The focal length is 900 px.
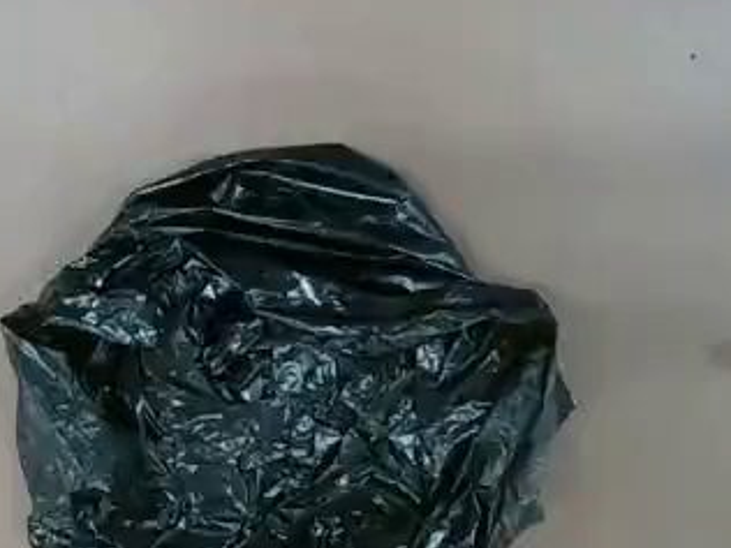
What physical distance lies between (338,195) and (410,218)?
4.3cm

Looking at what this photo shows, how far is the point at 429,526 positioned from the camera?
585 mm

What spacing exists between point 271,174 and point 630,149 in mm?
216

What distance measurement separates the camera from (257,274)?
0.51 meters

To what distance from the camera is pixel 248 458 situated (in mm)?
570

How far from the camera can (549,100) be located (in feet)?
1.82

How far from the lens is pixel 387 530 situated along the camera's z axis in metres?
0.59

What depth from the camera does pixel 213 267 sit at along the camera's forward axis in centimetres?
51.0

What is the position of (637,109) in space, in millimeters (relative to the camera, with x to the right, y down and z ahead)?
(158, -96, 560)

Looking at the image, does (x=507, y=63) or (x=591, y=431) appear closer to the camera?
(x=507, y=63)

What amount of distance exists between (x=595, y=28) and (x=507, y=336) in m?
0.19

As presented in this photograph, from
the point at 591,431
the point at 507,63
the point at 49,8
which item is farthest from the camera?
the point at 591,431

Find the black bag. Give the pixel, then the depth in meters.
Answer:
[285, 442], 0.570 meters

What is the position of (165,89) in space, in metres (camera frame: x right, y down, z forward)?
(-0.119, -0.109, 0.526)

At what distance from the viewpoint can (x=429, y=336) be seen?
503mm

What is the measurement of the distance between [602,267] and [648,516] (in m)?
0.17

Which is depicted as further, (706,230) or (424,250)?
(706,230)

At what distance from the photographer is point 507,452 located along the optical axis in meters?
0.55
